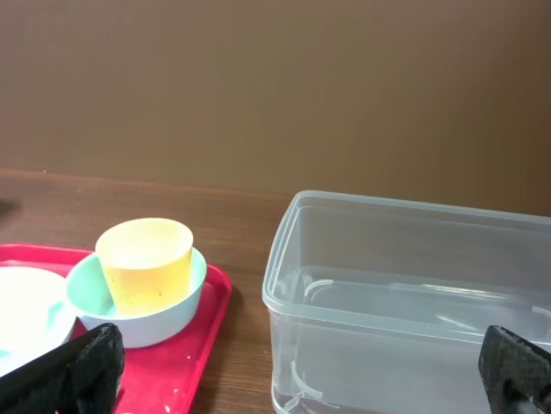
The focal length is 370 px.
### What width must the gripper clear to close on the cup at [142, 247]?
72 mm

